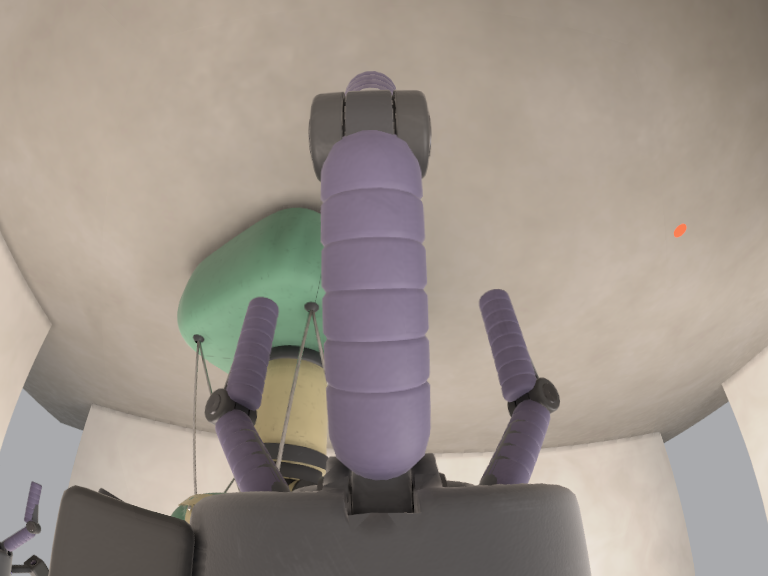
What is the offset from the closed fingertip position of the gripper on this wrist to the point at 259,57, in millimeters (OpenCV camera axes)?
(-202, -365, 353)

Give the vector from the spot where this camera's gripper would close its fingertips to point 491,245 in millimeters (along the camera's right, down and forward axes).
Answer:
(253, -84, 677)

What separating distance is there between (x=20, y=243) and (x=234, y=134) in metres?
0.873

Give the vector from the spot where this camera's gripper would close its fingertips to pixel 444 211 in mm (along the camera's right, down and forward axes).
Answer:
(130, -146, 605)

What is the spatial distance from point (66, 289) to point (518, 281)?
55.13 inches

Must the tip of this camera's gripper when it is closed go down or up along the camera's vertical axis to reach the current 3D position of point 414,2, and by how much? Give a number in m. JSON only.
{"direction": "up", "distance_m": 0.425}

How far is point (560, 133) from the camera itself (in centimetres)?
59.7

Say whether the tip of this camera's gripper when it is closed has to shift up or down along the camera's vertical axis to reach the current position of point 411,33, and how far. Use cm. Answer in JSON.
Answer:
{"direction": "up", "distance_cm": 38.9}

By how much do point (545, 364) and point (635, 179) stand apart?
0.793 m

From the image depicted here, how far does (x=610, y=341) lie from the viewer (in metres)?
1.161

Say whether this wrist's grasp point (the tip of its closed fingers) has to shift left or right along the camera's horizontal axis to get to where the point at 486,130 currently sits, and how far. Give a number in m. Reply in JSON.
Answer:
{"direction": "right", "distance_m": 0.191}

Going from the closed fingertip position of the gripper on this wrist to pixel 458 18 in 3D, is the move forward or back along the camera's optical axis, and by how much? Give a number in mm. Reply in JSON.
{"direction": "forward", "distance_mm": 318}

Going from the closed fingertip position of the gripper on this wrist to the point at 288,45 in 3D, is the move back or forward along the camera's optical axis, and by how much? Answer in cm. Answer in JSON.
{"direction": "forward", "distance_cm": 34.3}

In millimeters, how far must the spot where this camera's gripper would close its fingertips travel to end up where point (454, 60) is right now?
532

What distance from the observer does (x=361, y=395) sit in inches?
1.59

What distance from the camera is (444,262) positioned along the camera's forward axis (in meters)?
0.846

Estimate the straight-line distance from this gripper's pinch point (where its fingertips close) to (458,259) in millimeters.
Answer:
732

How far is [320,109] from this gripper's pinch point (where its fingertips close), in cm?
8.9

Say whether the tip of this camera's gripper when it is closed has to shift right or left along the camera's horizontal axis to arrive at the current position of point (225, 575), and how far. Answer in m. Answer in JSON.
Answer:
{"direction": "left", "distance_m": 0.018}

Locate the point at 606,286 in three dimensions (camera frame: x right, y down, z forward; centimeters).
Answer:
(66.1, -0.4, 93.0)
